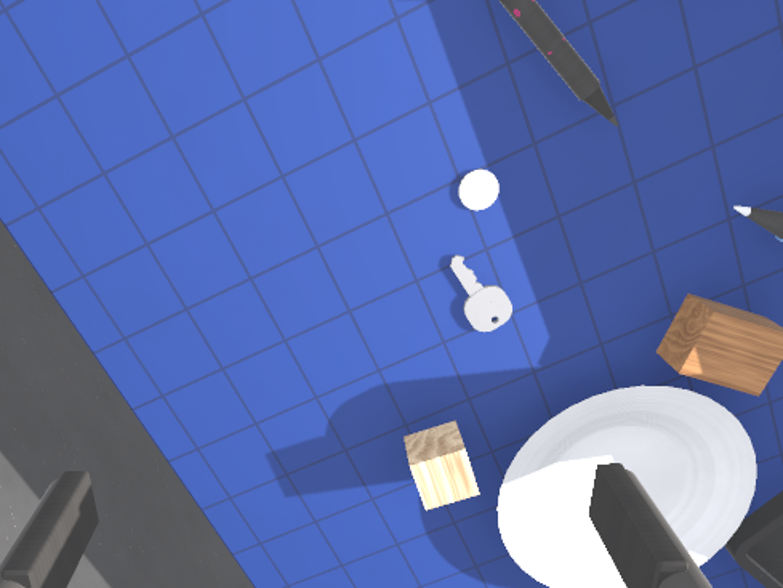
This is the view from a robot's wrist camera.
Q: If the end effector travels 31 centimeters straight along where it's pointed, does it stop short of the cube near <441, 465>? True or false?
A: false
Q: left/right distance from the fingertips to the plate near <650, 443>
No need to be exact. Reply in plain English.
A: Should be 18 centimeters to the right.
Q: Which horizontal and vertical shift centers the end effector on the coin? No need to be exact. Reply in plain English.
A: 7 centimeters to the right and 1 centimeter up, roughly.
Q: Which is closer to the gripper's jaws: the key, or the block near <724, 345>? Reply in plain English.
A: The key.
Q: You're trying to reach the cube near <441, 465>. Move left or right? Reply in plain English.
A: The cube near <441, 465>? right.
